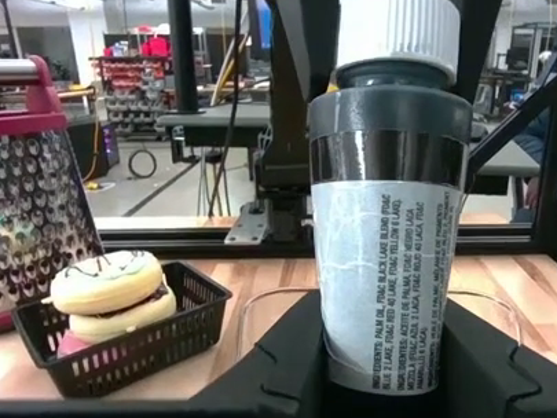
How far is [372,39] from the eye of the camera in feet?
0.27

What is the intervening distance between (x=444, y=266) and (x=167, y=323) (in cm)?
33.5

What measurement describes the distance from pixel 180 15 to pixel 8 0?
4565 millimetres

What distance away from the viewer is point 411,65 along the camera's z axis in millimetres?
81

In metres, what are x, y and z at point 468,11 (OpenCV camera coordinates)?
(0.041, -0.042, 0.092)

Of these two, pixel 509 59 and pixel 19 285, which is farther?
pixel 509 59

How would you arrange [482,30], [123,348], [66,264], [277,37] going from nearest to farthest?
[482,30]
[123,348]
[277,37]
[66,264]

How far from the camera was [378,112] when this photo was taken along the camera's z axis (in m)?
0.08

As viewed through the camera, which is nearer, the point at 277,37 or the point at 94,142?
the point at 277,37

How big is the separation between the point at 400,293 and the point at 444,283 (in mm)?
11

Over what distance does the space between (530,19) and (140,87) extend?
4.18 metres

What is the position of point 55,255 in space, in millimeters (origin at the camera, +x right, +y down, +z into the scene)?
(-232, 49, 498)

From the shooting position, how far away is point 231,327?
1.483 feet

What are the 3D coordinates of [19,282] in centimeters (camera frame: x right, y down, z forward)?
(-25.5, 7.4, 47.2)

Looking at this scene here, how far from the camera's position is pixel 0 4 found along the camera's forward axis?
14.814 feet

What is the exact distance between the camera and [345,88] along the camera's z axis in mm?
85

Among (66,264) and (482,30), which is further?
(66,264)

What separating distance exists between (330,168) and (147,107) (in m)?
5.58

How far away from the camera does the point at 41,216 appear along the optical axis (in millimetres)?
486

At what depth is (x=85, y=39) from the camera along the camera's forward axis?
196.27 inches

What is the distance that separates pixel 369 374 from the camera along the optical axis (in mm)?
79

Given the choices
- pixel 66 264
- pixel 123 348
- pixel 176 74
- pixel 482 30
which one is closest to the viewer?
pixel 482 30

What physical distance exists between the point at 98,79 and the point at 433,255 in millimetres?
5684
